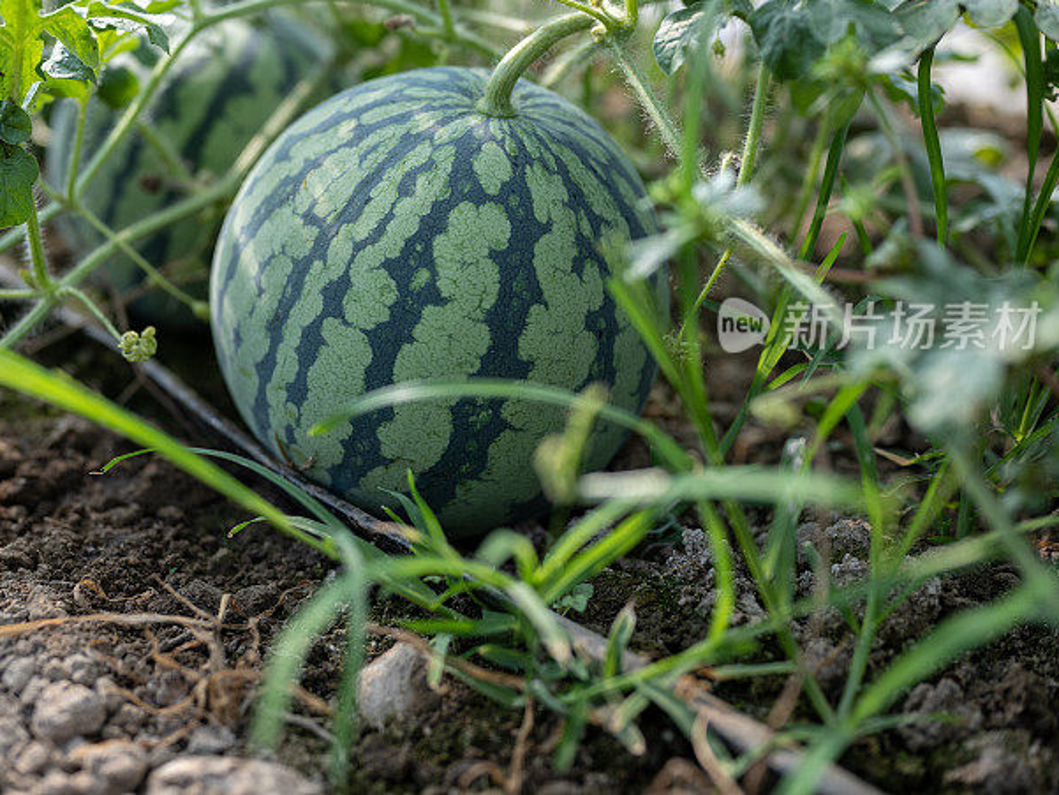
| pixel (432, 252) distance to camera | 0.679m |
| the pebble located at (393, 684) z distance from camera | 0.612m |
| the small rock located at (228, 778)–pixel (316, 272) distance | 0.233m |
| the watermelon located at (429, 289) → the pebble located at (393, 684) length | 0.169m |
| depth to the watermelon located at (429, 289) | 0.676m |
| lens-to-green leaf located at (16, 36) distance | 0.678m |
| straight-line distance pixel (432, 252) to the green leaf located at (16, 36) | 0.203m |
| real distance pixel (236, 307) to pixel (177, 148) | 0.209m |
